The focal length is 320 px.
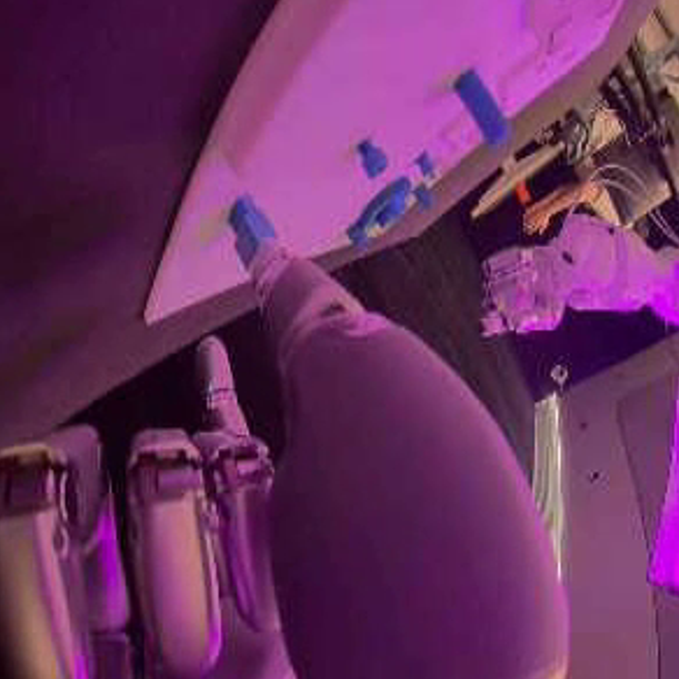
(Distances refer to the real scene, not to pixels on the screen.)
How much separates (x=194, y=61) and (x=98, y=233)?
65 millimetres

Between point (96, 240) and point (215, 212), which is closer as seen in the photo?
point (96, 240)

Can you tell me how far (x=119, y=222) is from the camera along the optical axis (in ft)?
0.345

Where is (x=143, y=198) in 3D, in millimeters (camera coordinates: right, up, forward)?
(-76, 48, 106)

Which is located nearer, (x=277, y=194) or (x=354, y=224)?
(x=277, y=194)

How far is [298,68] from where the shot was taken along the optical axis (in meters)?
0.087

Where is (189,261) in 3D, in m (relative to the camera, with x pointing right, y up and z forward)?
(-0.083, 0.037, 0.165)

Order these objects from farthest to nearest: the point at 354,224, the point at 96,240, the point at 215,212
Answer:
the point at 354,224
the point at 215,212
the point at 96,240

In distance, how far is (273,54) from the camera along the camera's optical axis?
0.282ft

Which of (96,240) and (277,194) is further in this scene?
(277,194)

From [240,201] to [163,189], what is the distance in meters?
0.044

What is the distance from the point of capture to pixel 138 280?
0.147 metres

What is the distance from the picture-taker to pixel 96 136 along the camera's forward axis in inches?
2.77

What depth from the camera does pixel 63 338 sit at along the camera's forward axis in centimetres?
12.6

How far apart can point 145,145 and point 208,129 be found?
0.025 metres

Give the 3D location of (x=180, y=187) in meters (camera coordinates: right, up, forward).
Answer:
(-0.065, 0.054, 0.118)

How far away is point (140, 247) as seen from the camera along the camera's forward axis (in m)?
0.129

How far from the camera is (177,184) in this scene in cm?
11.6

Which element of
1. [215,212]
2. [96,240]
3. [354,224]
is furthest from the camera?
[354,224]

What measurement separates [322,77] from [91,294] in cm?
12.7

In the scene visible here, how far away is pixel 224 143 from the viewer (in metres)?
0.105

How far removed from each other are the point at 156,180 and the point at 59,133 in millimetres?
46

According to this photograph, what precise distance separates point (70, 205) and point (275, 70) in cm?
7.6
